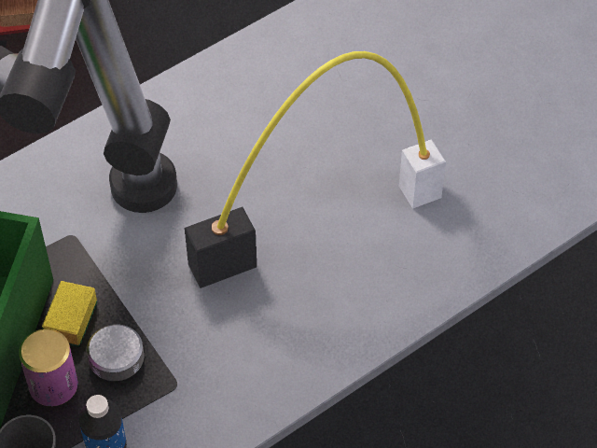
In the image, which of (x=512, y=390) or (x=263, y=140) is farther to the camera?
(x=512, y=390)

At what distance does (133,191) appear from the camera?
2500mm

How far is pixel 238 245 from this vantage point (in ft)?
7.820

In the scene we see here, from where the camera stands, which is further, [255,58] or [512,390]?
[512,390]

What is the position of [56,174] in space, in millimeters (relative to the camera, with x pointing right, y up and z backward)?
(-406, 84, -2566)

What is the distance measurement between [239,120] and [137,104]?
1.038 ft

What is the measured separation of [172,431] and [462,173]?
67.0 cm

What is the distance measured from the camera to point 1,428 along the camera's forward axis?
2190 mm

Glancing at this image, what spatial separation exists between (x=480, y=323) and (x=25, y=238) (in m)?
1.268

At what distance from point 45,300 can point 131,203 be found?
0.710ft

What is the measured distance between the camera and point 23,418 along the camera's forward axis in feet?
7.230

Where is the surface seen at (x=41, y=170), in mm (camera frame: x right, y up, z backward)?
(-432, 90, -2570)

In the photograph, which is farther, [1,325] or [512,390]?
[512,390]

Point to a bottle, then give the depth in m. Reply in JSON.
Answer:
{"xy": [102, 424], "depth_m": 2.177}

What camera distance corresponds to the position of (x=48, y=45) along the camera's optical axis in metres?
2.109

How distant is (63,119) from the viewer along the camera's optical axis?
3.576 meters

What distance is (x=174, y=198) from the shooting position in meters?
2.536

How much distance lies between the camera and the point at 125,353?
91.40 inches
